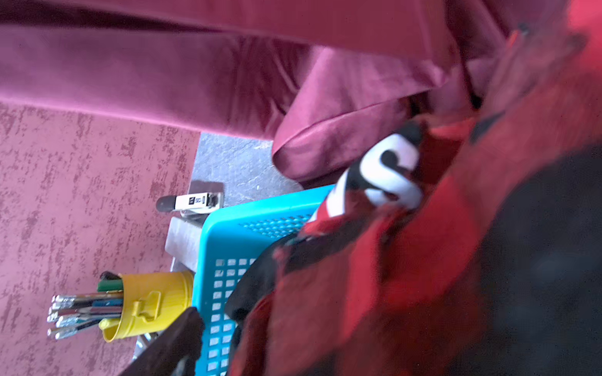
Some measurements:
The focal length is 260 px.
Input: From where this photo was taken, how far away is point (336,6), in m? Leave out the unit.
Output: 0.089
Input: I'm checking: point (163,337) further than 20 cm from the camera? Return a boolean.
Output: False
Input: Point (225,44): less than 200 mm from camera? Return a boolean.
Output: True
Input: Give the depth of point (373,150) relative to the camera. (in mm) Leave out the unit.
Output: 112
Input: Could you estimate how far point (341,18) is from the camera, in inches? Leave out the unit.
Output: 3.5
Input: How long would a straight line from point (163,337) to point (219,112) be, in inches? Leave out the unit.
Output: 4.1
